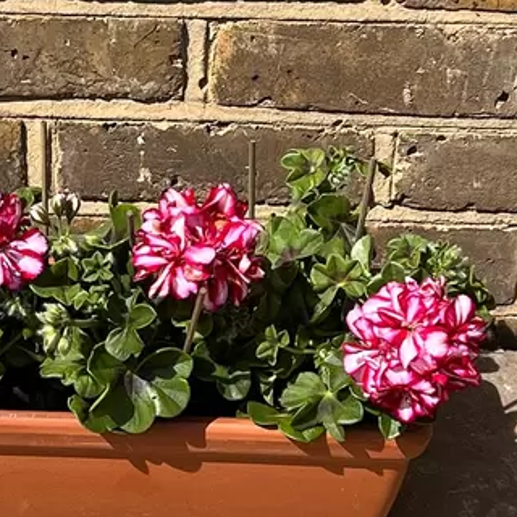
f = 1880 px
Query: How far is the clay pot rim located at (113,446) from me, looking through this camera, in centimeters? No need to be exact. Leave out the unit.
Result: 123
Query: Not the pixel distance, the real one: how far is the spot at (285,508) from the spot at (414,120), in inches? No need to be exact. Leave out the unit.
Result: 14
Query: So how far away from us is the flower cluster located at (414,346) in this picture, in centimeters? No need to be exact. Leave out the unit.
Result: 116
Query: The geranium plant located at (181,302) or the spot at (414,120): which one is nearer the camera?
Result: geranium plant located at (181,302)
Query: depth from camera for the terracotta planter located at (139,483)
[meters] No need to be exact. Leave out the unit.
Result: 1.25
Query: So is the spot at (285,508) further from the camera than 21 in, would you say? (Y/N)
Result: Y
